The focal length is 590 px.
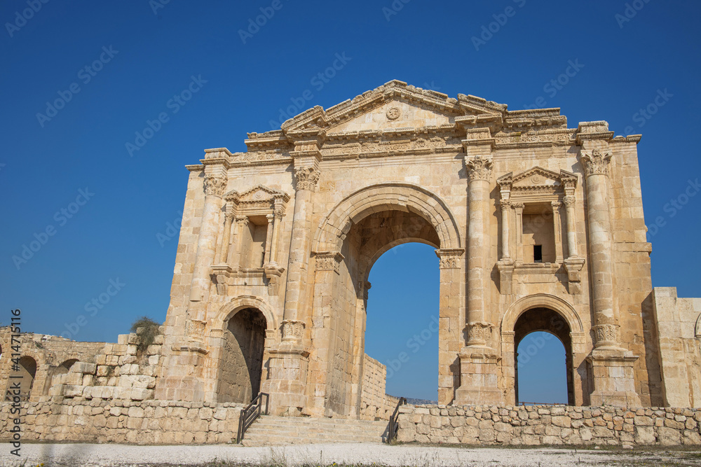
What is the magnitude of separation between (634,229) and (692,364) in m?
3.75

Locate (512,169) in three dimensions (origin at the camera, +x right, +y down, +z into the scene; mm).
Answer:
(4781, -1900, 17453)

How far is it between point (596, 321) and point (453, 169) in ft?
19.3

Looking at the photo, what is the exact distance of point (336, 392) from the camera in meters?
17.9

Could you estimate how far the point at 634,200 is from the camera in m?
16.4

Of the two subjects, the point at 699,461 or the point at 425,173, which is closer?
the point at 699,461

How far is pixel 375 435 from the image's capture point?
14.8 meters

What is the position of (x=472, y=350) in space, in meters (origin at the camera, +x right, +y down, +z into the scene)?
(3.16, 3.03, 15.33)

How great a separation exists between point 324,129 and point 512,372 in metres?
9.37

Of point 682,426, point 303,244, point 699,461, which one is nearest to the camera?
point 699,461

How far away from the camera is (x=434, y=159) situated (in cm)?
1809

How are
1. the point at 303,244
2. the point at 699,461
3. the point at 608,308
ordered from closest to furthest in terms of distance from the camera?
the point at 699,461, the point at 608,308, the point at 303,244

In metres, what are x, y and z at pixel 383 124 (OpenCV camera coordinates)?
(1.07, -3.48, 18.95)

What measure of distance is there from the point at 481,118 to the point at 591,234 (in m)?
4.54

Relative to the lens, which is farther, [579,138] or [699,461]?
[579,138]

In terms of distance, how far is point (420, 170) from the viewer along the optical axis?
715 inches

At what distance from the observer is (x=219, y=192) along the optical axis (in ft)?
64.3

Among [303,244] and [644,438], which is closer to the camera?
[644,438]

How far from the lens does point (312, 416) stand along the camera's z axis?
16500 millimetres

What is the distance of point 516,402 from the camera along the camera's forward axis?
52.3ft

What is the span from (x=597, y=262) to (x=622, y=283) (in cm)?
89

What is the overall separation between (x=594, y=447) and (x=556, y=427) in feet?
2.76

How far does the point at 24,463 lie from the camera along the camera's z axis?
380 inches
